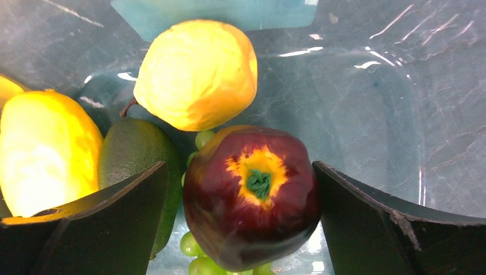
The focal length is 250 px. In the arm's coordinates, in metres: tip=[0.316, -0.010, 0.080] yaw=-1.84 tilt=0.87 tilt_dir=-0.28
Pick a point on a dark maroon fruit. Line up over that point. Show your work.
Dark maroon fruit: at (252, 195)
Going straight down, the gripper lands at: (239, 166)
Error right in the picture: about 0.004 m
Error up in the picture: about -0.005 m
Picture right, in the arm's axes = (cos(yaw), sin(yaw)) = (cos(-1.84), sin(-1.84)) = (-0.266, -0.964)
Picture up, in the arm's axes = (-sin(yaw), cos(yaw)) = (0.964, -0.266)
Move = error right * picture right + error up * picture up = 0.004 * (-0.266, -0.964) + (-0.005) * (0.964, -0.266) = (-0.006, -0.003) m
Target = tip + move = (0.316, -0.010) + (-0.006, -0.003) = (0.310, -0.013) m
Length of the move = sqrt((-0.006)^2 + (-0.003)^2) = 0.007 m
Lined up before moving (within 0.02 m)? 0.007 < 0.02, so yes
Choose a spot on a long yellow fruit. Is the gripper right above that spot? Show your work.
Long yellow fruit: at (49, 149)
Going straight down, the gripper lands at: (239, 166)
Error right in the picture: about -0.124 m
Error up in the picture: about 0.010 m
Picture right, in the arm's axes = (cos(yaw), sin(yaw)) = (cos(-1.84), sin(-1.84)) = (-0.266, -0.964)
Picture up, in the arm's axes = (-sin(yaw), cos(yaw)) = (0.964, -0.266)
Move = error right * picture right + error up * picture up = -0.124 * (-0.266, -0.964) + 0.010 * (0.964, -0.266) = (0.043, 0.117) m
Target = tip + move = (0.316, -0.010) + (0.043, 0.117) = (0.359, 0.107) m
Length of the move = sqrt(0.043^2 + 0.117^2) = 0.125 m
Lined up (within 0.02 m)? 0.125 >= 0.02, so no
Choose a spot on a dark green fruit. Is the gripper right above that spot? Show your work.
Dark green fruit: at (134, 154)
Going straight down, the gripper lands at: (239, 166)
Error right in the picture: about -0.069 m
Error up in the picture: about 0.006 m
Picture right, in the arm's axes = (cos(yaw), sin(yaw)) = (cos(-1.84), sin(-1.84)) = (-0.266, -0.964)
Picture up, in the arm's axes = (-sin(yaw), cos(yaw)) = (0.964, -0.266)
Move = error right * picture right + error up * picture up = -0.069 * (-0.266, -0.964) + 0.006 * (0.964, -0.266) = (0.024, 0.065) m
Target = tip + move = (0.316, -0.010) + (0.024, 0.065) = (0.340, 0.055) m
Length of the move = sqrt(0.024^2 + 0.065^2) = 0.069 m
Lined up (within 0.02 m)? 0.069 >= 0.02, so no
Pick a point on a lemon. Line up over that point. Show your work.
Lemon: at (198, 74)
Going straight down, the gripper lands at: (239, 166)
Error right in the picture: about -0.024 m
Error up in the picture: about 0.054 m
Picture right, in the arm's axes = (cos(yaw), sin(yaw)) = (cos(-1.84), sin(-1.84)) = (-0.266, -0.964)
Picture up, in the arm's axes = (-sin(yaw), cos(yaw)) = (0.964, -0.266)
Move = error right * picture right + error up * picture up = -0.024 * (-0.266, -0.964) + 0.054 * (0.964, -0.266) = (0.058, 0.009) m
Target = tip + move = (0.316, -0.010) + (0.058, 0.009) = (0.374, -0.001) m
Length of the move = sqrt(0.058^2 + 0.009^2) = 0.059 m
Lined up before moving (within 0.02 m)? 0.059 >= 0.02, so no
